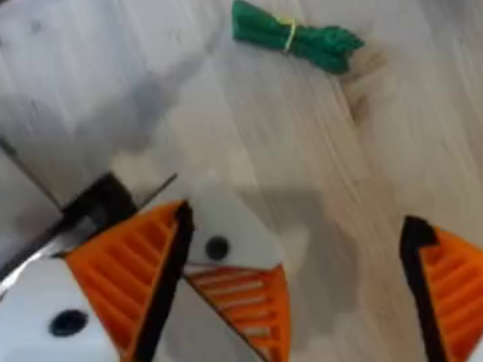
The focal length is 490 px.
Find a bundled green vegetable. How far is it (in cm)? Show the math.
Location: (323, 44)
Edges: (232, 13), (350, 55)
Apparent span = √((350 - 232)² + (55 - 13)²) = 125 px
Physical span ≈ 9.5 cm
Depth = focal length × physical span / apparent span = 490 × 9.5 / 125 = 37.2 cm
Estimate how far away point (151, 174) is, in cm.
36.7
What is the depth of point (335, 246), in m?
0.40
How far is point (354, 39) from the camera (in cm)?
36.5
